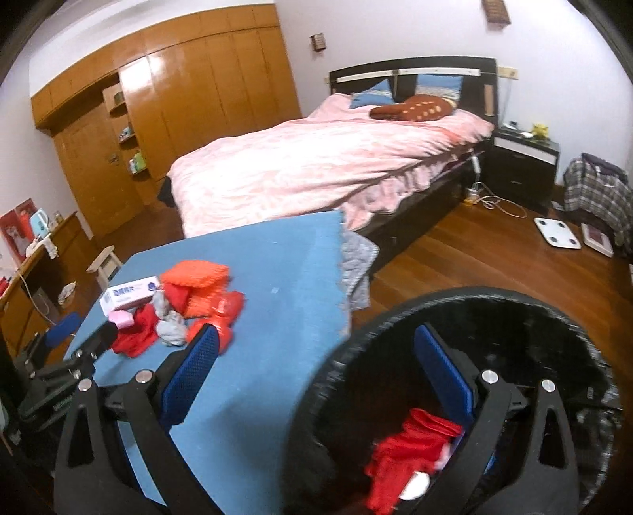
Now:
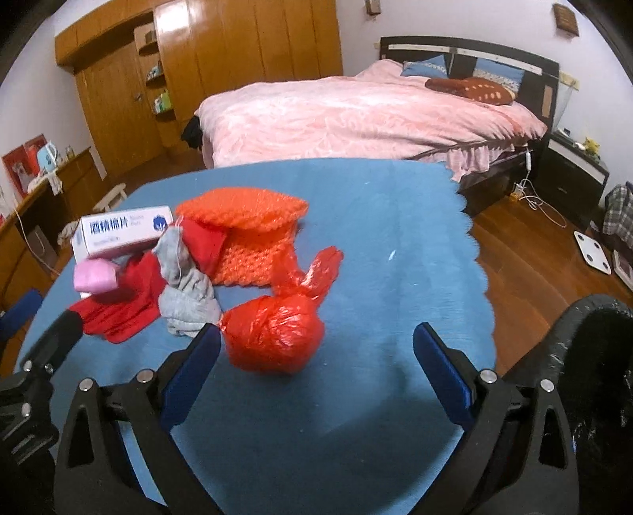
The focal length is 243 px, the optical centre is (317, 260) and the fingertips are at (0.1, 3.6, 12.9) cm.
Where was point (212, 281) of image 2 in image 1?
[183, 316]
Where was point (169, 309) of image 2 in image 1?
[162, 331]
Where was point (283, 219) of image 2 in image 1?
[213, 279]
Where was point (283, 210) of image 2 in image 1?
[212, 274]
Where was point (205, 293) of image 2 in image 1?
[179, 322]
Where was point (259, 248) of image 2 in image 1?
[204, 295]
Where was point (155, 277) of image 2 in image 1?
[153, 316]
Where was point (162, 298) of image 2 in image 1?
[157, 326]
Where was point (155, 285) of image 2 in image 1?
[153, 321]
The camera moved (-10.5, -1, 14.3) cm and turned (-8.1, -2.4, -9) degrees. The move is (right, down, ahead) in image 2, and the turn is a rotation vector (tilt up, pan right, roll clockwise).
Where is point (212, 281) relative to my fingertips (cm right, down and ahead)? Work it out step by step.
Same point in image 1: (183, 316)
Lens distortion: too large to triangulate
Depth by eye ≈ 18.1 cm
Right of the camera ≈ -8.4 cm
Down from the camera ≈ 1.7 cm
From the fingertips = (right, down, depth) - fingertips = (-8.4, 1.7, 18.1) - (0.1, 3.6, 12.9) = (-8.5, -1.9, 5.2) cm
Would closing now pinch that exact spot? no
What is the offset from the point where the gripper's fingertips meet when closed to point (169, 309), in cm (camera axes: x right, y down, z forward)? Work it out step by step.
Same point in image 1: (162, 331)
Lens distortion: too large to triangulate
Depth by eye ≈ 14.0 cm
Right of the camera ≈ -10.0 cm
Down from the camera ≈ 3.3 cm
From the fingertips = (right, down, depth) - fingertips = (-10.0, 3.3, 14.0) - (0.1, 3.6, 12.9) = (-10.1, -0.3, 1.1) cm
Would closing now pinch that exact spot? no
